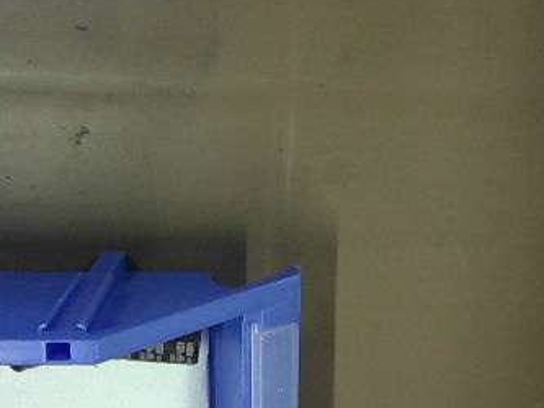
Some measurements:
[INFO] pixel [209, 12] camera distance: 425 mm
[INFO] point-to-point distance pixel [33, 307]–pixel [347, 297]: 186 mm
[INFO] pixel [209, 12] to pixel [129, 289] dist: 162 mm
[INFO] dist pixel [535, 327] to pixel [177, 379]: 221 mm
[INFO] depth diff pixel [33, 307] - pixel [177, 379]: -71 mm
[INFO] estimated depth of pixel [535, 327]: 473 mm
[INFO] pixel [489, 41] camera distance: 434 mm
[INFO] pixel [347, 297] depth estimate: 466 mm
